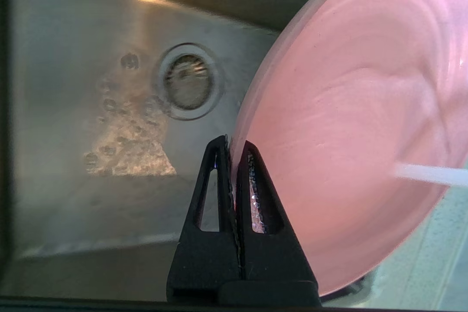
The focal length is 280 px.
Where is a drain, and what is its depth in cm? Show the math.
Position in the image: (189, 81)
Opposite edges: (189, 43), (189, 119)
Apparent size = 119 − 43 = 76 px
Actual size ≈ 11.0 cm
Depth = focal length × actual size / apparent size = 280 × 11.0 / 76 = 40.5 cm
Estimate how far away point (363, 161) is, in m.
0.190
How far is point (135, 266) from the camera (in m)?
0.399
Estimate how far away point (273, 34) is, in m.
0.463
